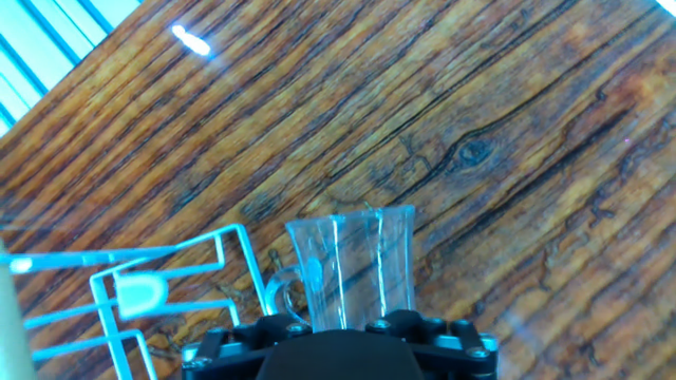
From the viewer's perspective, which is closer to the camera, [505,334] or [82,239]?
[505,334]

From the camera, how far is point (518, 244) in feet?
1.19

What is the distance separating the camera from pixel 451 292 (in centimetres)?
36.6

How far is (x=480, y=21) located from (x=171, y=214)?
0.966 ft

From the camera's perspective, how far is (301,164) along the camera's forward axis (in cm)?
38.7

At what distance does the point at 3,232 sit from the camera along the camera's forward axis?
0.42 metres

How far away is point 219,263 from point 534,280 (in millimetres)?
247

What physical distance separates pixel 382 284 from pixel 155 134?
227 mm

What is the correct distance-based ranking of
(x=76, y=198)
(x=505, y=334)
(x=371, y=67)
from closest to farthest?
(x=505, y=334) → (x=371, y=67) → (x=76, y=198)

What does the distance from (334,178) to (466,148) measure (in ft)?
0.35

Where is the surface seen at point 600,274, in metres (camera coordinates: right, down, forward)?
(0.191, 0.058, 0.354)

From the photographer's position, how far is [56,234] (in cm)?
41.1

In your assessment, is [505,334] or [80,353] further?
[80,353]

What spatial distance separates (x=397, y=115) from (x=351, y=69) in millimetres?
54

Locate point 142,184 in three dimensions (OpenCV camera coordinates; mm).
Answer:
(-169, -11, 404)

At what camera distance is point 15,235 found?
1.362 ft

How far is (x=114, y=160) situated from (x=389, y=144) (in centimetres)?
23.3

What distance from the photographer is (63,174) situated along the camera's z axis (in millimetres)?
414

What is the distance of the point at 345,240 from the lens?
0.38m

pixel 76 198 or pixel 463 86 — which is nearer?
pixel 463 86

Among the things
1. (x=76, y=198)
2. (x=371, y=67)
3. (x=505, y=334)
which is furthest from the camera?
(x=76, y=198)

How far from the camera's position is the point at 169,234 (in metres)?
0.40

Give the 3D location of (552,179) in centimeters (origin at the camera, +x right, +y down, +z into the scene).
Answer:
(15.9, -1.3, 36.2)
